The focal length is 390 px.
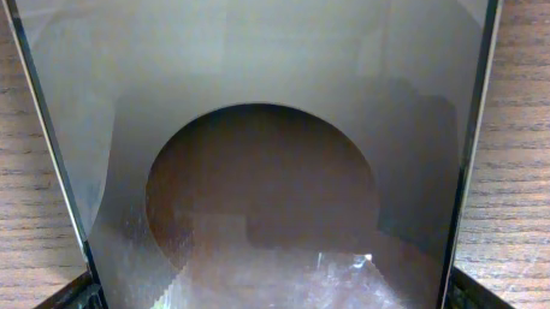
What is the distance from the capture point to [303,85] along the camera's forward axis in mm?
66

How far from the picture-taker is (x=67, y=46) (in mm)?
65

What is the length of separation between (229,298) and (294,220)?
0.082ft

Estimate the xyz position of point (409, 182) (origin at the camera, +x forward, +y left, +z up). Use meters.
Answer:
(0.073, -0.025, -0.005)

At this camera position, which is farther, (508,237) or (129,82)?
(508,237)

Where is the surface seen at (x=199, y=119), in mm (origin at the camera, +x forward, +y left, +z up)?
(69, 13, 6)

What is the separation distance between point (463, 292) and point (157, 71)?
7.1 centimetres

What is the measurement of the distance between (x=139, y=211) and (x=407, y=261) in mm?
55

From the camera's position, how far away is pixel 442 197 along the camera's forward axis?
0.075 m

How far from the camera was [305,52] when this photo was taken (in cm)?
6.4

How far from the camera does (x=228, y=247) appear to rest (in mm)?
81

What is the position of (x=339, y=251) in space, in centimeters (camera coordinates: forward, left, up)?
(8.0, -1.3, -2.0)

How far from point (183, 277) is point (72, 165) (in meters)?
0.033

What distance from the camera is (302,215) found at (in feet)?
0.254

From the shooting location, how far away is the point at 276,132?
0.070 metres

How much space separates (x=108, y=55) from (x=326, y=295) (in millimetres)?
64

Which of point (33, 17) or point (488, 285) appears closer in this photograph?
point (33, 17)

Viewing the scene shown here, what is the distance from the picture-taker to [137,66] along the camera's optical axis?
0.065 metres

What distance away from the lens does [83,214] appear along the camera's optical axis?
0.079 m

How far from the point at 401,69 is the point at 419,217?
29 millimetres

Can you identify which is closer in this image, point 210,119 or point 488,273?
point 210,119
